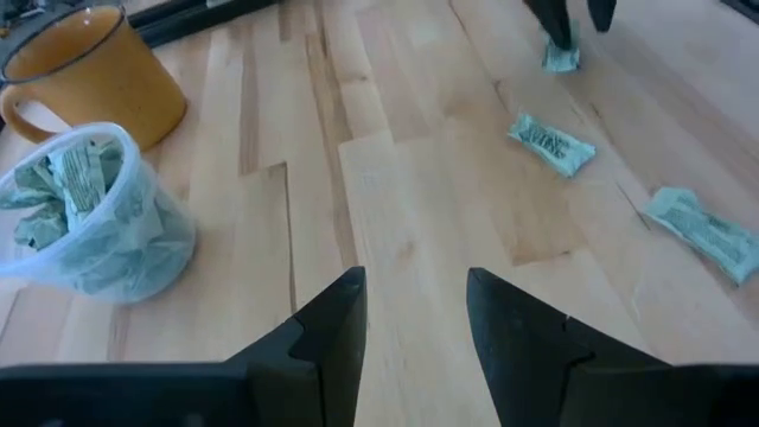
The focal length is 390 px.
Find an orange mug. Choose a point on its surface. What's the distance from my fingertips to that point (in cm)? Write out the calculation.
Where the fingertips would meet: at (418, 284), depth ≈ 11.0 cm
Orange mug: at (85, 69), depth ≈ 29.6 cm
Ahead = object depth - fingertip depth = 29.6 - 11.0 = 18.6 cm
Right of the fingertips ≈ -24.2 cm
Down from the fingertips ≈ -13.5 cm
Total distance = √(ahead² + right² + down²) = √(18.6² + (-24.2)² + (-13.5)²) = 33.4 cm
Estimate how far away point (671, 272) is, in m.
0.196
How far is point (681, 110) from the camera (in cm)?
24.9
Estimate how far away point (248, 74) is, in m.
0.398
